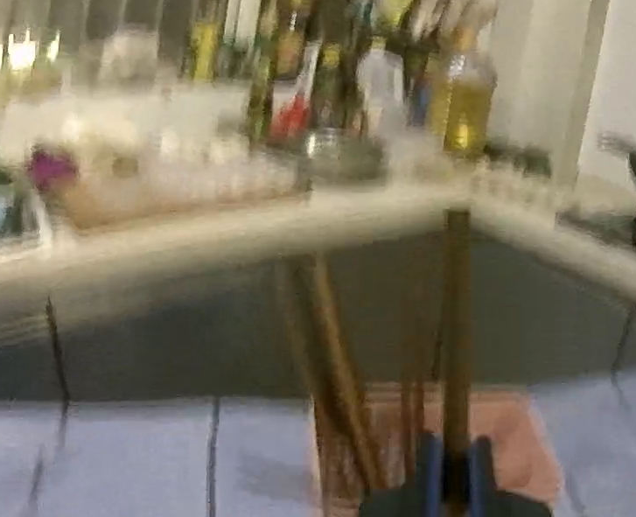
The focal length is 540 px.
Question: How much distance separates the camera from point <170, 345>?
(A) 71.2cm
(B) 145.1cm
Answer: (A)

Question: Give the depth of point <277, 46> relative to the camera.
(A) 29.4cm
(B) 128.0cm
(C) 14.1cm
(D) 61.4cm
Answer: (B)

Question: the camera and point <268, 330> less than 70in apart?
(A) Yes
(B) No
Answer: (A)

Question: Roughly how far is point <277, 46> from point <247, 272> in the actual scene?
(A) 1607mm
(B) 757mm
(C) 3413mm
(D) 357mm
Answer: (B)

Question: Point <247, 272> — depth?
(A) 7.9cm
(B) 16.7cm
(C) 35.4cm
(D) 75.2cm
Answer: (D)

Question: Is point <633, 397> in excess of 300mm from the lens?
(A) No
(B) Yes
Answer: (B)

